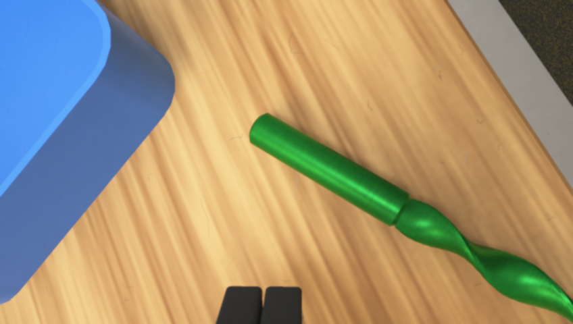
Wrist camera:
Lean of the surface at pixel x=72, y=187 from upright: 0°
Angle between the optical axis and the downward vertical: 16°
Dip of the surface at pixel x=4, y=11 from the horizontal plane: 0°
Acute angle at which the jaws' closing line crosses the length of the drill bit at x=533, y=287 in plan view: 32°
